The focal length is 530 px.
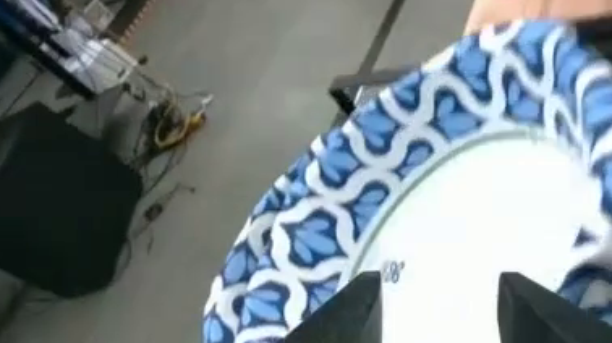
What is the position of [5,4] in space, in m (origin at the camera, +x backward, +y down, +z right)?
(-3.142, -0.888, -1.577)

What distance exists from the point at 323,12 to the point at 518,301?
9.044 ft

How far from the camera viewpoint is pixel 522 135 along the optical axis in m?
0.215

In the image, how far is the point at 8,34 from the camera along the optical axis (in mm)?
3163

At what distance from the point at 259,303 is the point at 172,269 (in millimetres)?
1979

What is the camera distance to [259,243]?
0.263 metres

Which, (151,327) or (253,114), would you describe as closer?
(151,327)

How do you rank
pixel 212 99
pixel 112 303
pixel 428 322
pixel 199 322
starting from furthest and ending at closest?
pixel 212 99
pixel 112 303
pixel 199 322
pixel 428 322

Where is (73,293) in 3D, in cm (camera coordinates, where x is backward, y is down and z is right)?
(-238.4, 52.5, -97.3)

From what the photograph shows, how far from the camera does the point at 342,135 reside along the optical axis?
0.870ft

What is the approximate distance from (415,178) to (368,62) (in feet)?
6.672

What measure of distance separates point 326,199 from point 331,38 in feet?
7.688

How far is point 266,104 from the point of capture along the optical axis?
98.02 inches

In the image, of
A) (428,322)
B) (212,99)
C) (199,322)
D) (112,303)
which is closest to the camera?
(428,322)

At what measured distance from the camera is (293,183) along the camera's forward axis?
0.271 meters

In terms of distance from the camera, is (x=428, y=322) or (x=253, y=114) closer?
(x=428, y=322)

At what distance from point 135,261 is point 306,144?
0.887 meters

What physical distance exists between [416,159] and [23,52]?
3476mm

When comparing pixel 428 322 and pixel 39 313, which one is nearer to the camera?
pixel 428 322

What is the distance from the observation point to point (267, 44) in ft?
9.325

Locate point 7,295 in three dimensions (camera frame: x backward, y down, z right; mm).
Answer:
(-2761, 606, -1426)

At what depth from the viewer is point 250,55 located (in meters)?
2.886

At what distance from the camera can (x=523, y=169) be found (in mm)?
210
